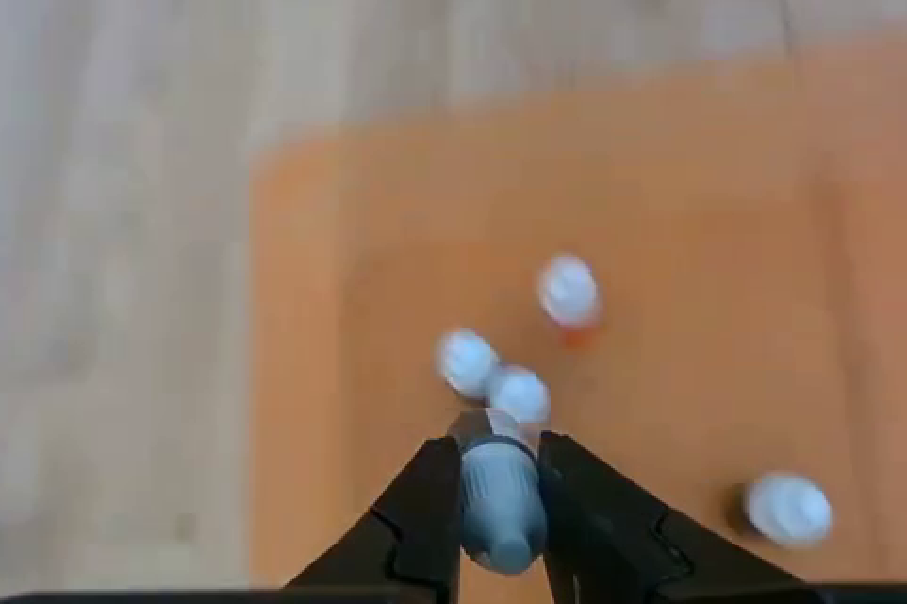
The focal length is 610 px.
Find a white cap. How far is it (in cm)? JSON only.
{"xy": [789, 508], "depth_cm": 17.1}
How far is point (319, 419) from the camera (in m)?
0.234
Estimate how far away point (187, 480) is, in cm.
23.7
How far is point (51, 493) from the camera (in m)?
0.245
